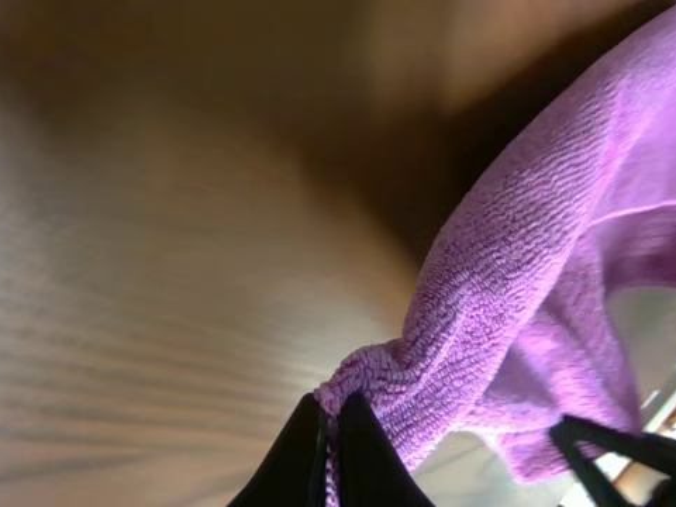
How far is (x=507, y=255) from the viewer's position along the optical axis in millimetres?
130

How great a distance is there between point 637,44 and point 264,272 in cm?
16.6

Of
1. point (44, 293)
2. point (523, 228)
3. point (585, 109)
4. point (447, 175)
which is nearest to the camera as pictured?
point (44, 293)

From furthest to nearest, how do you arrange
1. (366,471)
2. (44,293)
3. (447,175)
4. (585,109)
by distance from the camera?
(447,175)
(585,109)
(44,293)
(366,471)

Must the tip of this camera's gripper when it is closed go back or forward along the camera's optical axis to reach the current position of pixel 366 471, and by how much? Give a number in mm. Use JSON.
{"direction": "back", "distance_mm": 33}

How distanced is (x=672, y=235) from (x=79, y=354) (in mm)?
369

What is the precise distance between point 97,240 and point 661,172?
11.60 inches

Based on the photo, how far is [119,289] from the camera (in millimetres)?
122

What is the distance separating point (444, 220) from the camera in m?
0.191

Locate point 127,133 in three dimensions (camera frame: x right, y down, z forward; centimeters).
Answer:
(-4.8, -2.7, 10.3)

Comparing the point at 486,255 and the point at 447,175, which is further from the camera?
the point at 447,175

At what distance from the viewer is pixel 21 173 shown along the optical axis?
95 mm

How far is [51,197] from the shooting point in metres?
0.101

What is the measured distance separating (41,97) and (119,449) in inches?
4.61

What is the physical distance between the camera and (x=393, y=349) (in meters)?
0.120

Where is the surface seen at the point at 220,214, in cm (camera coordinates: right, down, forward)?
(-3.3, -1.1, 12.8)

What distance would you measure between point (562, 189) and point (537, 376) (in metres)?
0.146

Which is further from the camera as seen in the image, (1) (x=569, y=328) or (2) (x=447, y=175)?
(1) (x=569, y=328)

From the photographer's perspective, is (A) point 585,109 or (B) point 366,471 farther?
(A) point 585,109

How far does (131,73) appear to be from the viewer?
97 millimetres

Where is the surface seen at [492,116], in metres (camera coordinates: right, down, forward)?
(0.058, -0.052, 0.174)

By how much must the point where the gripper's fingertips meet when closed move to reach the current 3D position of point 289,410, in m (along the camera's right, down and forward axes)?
(-0.018, 0.034, 0.103)

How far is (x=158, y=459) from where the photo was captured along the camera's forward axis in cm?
16.6

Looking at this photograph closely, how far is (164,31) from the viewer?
0.097 metres

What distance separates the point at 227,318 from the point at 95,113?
0.248 ft

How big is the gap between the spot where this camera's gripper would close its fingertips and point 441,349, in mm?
41

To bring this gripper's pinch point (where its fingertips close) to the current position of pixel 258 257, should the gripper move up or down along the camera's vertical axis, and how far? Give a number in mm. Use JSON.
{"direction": "up", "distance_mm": 33}
